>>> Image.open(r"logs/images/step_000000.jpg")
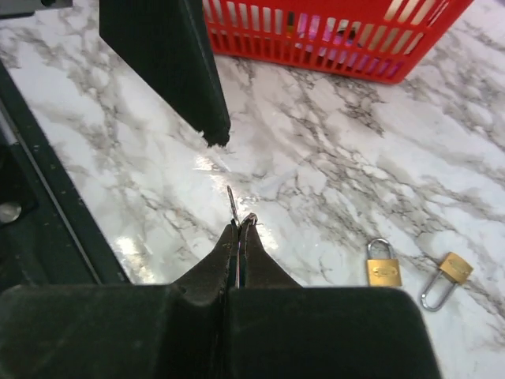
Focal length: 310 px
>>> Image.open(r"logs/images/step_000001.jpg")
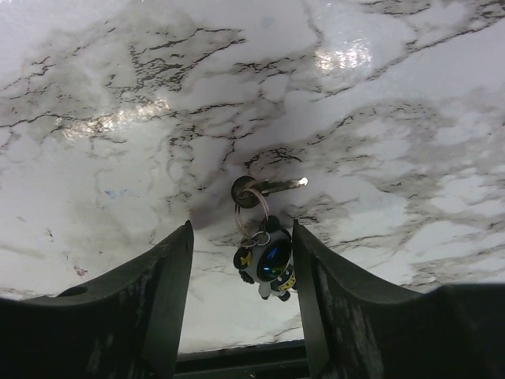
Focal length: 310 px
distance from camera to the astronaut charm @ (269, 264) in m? 0.143 meters
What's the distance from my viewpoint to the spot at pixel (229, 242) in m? 0.163 meters
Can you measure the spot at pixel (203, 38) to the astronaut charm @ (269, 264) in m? 0.097 meters
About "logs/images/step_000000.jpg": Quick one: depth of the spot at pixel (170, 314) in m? 0.039 meters
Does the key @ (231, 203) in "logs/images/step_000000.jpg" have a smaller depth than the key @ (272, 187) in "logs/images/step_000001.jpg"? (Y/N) N
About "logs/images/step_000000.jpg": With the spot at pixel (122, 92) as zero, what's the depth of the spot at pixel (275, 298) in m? -0.428 meters
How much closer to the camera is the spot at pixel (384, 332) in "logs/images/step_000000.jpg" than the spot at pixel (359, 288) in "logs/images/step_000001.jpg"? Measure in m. 0.044 meters
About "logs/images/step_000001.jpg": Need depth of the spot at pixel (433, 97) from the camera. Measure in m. 0.118 meters
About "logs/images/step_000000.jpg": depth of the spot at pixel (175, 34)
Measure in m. 0.103 meters
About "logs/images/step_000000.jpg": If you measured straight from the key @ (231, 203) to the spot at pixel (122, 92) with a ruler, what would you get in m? 0.245 meters
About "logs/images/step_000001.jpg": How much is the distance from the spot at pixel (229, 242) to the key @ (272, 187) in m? 0.041 meters
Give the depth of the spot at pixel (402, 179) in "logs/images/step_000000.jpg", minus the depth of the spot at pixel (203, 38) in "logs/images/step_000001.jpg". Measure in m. 0.300 meters
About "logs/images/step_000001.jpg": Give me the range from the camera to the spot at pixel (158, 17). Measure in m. 0.100 meters
